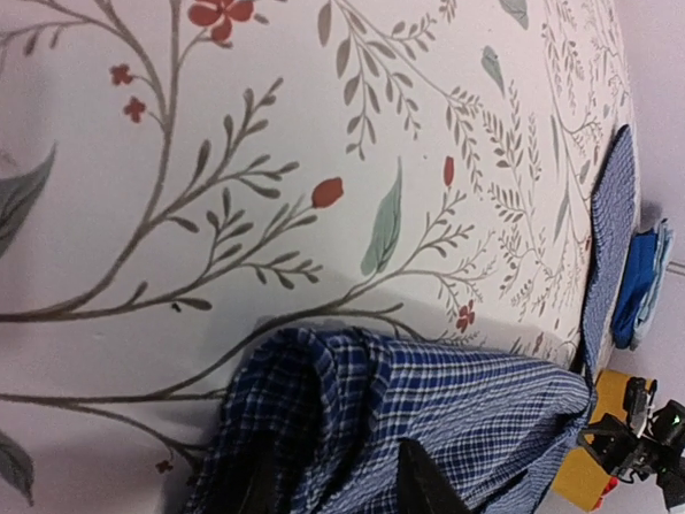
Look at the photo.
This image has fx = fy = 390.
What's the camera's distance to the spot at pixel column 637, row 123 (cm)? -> 41
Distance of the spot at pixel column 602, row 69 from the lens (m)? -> 0.24
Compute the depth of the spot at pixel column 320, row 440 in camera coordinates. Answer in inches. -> 3
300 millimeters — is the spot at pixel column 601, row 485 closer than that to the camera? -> No.
